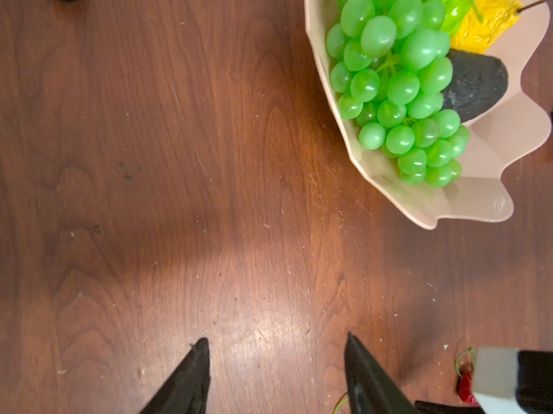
(1) Looking at this photo, what's the depth of pixel column 462, row 351? Use a full sentence.
Solution: The camera's distance to pixel column 462, row 351 comes out to 26.5 cm.
(2) For this image, determine the depth of pixel column 116, row 152. Use a full sentence.
Solution: Along the camera's viewing axis, pixel column 116, row 152 is 14.6 cm out.
(3) From the camera, how far is pixel column 367, row 148? Use a full sentence.
Solution: From the viewpoint of this photo, pixel column 367, row 148 is 18.4 cm away.
(4) Determine the distance from pixel column 325, row 38 to pixel column 116, row 152. Use a full sentence.
Solution: Pixel column 116, row 152 lies at a distance from pixel column 325, row 38 of about 15.2 cm.
(5) What is the depth value of pixel column 46, row 283? Use a full sentence.
Solution: Measured from the camera, pixel column 46, row 283 is 13.1 cm away.
(6) In this picture, how far from the camera is pixel column 519, row 365? Use a full sentence.
Solution: Pixel column 519, row 365 lies at roughly 12.0 cm from the camera.
